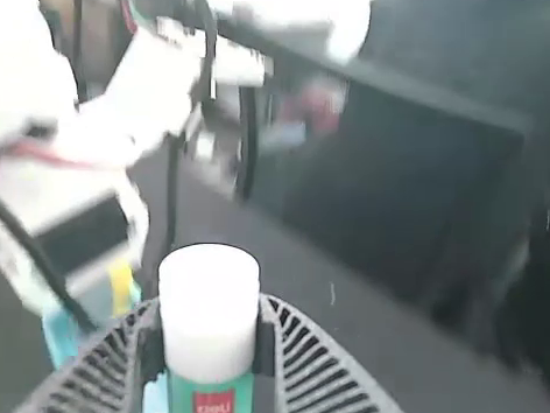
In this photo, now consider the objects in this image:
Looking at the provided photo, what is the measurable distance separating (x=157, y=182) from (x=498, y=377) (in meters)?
0.396

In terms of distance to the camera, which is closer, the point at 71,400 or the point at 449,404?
the point at 71,400

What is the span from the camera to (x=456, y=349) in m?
0.479

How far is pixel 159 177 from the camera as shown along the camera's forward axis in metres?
0.605

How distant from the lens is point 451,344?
48.2 cm

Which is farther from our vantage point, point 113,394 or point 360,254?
point 360,254

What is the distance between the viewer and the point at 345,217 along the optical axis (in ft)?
2.528

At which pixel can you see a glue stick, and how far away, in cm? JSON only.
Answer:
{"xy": [209, 342], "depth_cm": 11.4}

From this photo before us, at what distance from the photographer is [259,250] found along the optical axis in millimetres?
538

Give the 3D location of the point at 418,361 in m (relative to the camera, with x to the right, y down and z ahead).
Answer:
(0.124, 0.133, 0.455)

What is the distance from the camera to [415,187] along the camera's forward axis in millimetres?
700

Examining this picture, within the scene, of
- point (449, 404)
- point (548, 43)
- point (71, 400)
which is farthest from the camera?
point (548, 43)

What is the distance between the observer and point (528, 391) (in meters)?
0.454

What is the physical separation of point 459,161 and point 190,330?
0.603 meters

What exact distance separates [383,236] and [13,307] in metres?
0.502

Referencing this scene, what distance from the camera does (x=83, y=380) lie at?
3.65 inches

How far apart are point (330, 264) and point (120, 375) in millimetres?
455

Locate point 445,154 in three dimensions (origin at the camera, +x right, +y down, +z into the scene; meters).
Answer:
(0.211, -0.064, 0.663)
